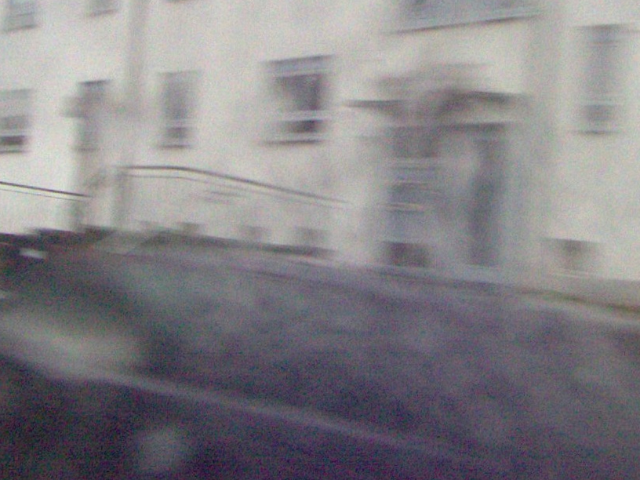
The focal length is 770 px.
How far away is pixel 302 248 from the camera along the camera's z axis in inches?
425

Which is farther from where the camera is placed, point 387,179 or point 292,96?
point 292,96

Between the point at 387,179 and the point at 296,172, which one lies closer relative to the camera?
the point at 387,179

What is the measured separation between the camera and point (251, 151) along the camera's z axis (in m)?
13.7

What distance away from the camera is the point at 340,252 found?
484 inches

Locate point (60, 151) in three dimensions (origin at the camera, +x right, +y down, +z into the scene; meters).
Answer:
(-5.57, -1.84, 16.90)

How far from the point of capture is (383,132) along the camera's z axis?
39.8 ft

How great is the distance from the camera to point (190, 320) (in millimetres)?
2701

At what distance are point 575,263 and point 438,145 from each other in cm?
486

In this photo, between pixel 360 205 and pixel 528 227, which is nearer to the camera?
pixel 528 227

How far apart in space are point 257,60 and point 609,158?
6415 mm

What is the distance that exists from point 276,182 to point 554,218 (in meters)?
4.91

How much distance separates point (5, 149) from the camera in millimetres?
18102

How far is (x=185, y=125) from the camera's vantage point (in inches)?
579

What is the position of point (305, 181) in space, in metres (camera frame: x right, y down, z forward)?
(-0.22, -0.94, 12.93)

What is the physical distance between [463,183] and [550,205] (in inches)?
56.1

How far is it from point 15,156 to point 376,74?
9707 millimetres

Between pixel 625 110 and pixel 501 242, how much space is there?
2.39 metres

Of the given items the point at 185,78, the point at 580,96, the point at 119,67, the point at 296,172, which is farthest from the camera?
the point at 119,67

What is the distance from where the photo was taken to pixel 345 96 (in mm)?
12554

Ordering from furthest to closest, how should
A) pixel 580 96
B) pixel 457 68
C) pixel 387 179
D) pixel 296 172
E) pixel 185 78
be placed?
pixel 185 78
pixel 296 172
pixel 387 179
pixel 580 96
pixel 457 68

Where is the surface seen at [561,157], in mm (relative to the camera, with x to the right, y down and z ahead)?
(3285, -1077, 10361)

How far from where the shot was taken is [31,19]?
706 inches
